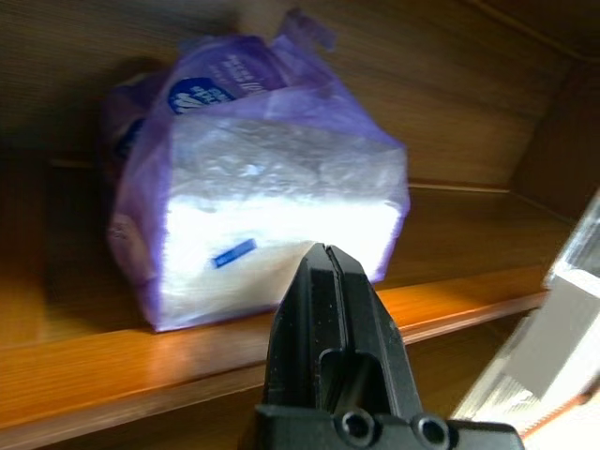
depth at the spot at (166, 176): 3.7 in.
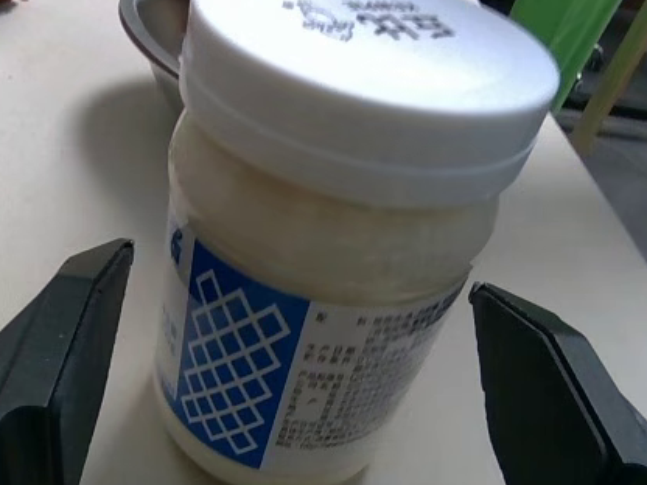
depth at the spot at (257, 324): 4.2 in.
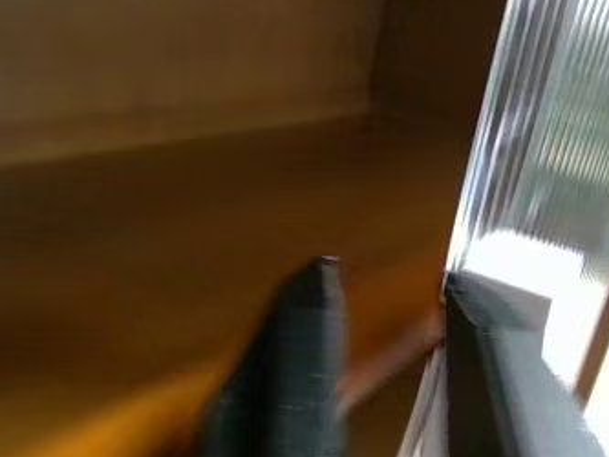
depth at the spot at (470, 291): 4.2 in.
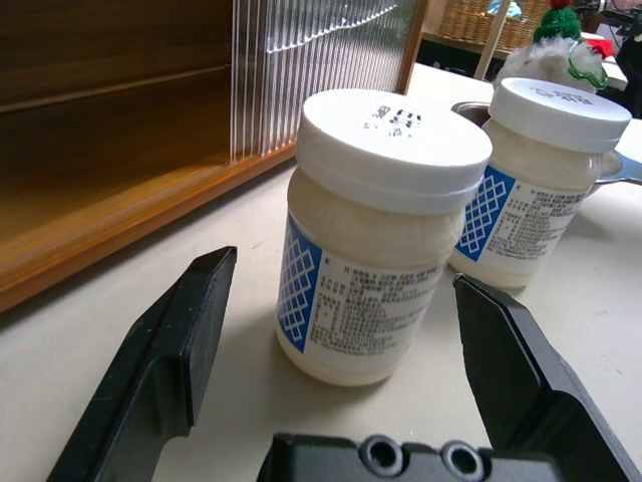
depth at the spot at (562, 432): 2.7 in.
